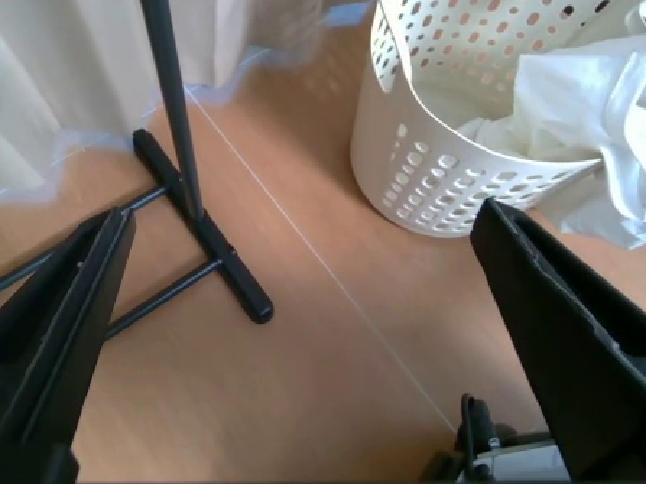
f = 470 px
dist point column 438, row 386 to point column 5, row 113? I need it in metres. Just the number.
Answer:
0.787
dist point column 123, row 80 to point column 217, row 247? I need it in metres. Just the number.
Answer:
0.310
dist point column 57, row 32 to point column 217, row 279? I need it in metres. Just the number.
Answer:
0.441
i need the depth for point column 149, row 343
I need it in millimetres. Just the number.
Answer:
748
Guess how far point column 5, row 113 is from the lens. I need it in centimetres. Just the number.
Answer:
62.6
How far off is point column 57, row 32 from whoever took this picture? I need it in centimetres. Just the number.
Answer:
59.4
